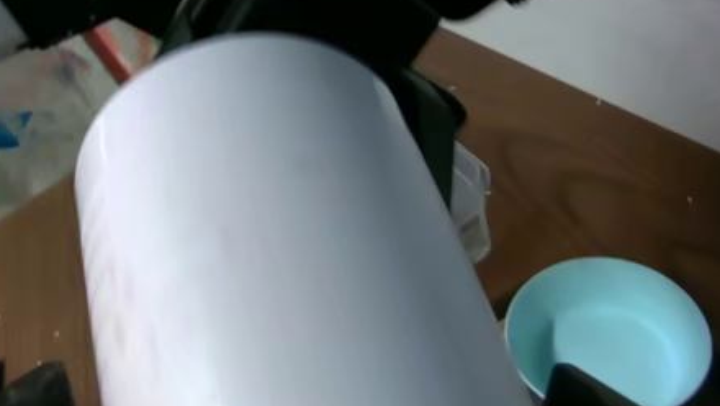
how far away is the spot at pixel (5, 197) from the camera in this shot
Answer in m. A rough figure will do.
Its depth is about 0.90 m.
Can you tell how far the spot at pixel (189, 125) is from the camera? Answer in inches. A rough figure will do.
3 in or so.
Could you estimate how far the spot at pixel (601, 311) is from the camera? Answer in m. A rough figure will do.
Around 0.41 m.
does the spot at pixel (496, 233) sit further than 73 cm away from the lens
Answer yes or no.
No
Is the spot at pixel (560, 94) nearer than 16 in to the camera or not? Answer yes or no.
No
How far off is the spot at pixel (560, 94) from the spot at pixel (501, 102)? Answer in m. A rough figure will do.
Around 0.06 m.
